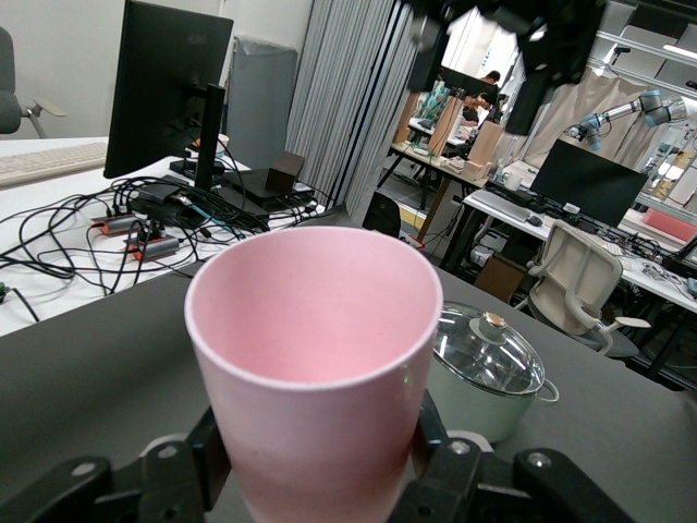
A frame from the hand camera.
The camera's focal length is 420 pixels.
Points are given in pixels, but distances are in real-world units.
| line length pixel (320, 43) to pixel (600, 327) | 6.7 feet |
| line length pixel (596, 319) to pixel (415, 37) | 5.9 feet |
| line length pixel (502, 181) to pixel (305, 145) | 4.0 feet |
